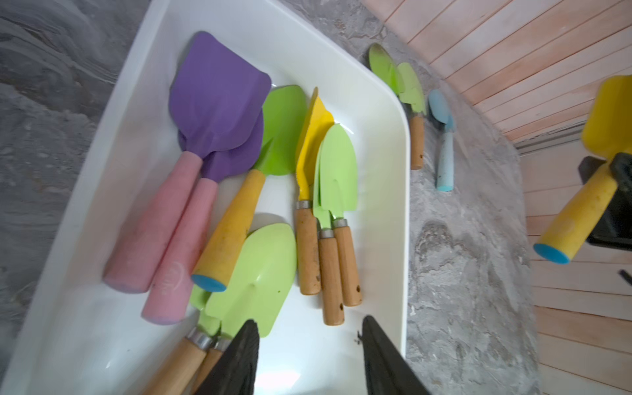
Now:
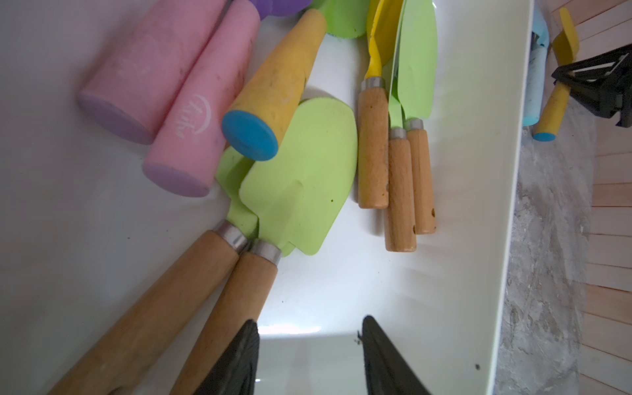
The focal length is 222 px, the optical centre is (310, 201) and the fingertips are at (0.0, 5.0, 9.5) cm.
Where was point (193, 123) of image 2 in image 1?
[172, 282]
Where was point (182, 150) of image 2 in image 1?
[166, 303]
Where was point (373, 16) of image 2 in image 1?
[297, 159]
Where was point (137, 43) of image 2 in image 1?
[138, 240]
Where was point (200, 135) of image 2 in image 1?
[177, 289]
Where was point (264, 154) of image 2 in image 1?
[218, 291]
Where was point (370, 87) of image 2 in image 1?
[301, 207]
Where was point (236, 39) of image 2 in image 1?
[200, 211]
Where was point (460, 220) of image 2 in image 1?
[382, 288]
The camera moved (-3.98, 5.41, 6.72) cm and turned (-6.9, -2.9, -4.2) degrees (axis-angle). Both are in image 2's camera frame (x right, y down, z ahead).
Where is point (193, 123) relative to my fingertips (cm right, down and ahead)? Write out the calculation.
In image 1: (172, 282)
Lens distortion: small, but non-square pixels can throw off triangulation
Estimated depth: about 8.7 cm
Right of the camera: about -4.6 cm
Down from the camera: about -2.9 cm
From the fingertips = (right, down, depth) - fingertips = (-4.6, -2.9, 8.7) - (0.0, 5.0, 9.5) = (-4.6, -7.9, -0.8) cm
Would closing now pinch that exact spot? no
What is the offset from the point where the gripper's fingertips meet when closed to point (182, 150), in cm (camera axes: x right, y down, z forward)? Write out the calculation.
In image 1: (166, 303)
Lens distortion: small, but non-square pixels can throw off triangulation
Estimated depth: about 8.4 cm
Right of the camera = (x - centre x) * depth / focal length = (182 - 310) * 8.4 / 222 = -4.8 cm
Down from the camera = (y - centre y) * depth / focal length = (150 - 201) * 8.4 / 222 = -1.9 cm
From the fingertips = (right, down, depth) - fingertips = (-4.8, -1.9, 8.4) - (0.0, 5.0, 9.5) = (-4.8, -6.9, -1.1) cm
Would closing now pinch that exact spot? no
